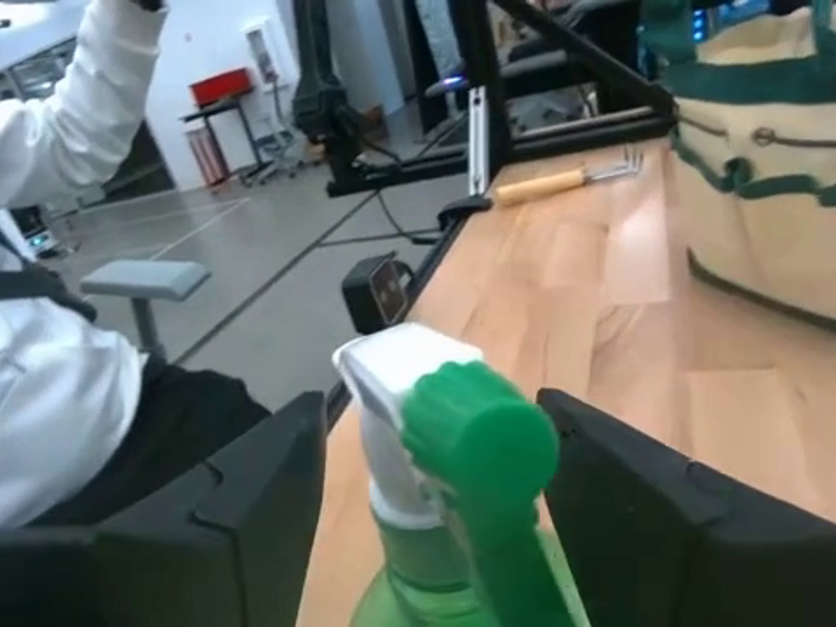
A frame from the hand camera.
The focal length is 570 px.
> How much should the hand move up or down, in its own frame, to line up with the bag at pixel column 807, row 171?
up: 2.9 cm
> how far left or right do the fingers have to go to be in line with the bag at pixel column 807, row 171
right: 17.5 cm
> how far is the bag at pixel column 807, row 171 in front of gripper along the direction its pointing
15.6 cm
